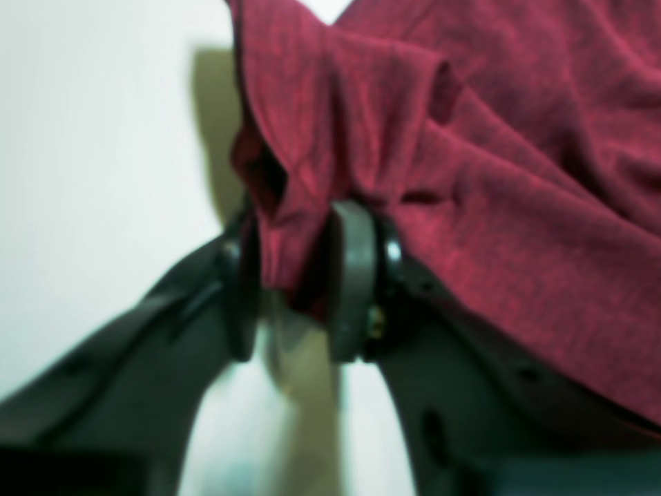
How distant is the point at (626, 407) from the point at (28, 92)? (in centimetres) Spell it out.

twenty-three centimetres

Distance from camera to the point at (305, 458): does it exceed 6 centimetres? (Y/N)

Y

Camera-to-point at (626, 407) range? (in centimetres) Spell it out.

fourteen centimetres

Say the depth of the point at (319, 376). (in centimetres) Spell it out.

twelve centimetres

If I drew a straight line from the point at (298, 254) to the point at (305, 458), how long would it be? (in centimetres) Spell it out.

seven centimetres

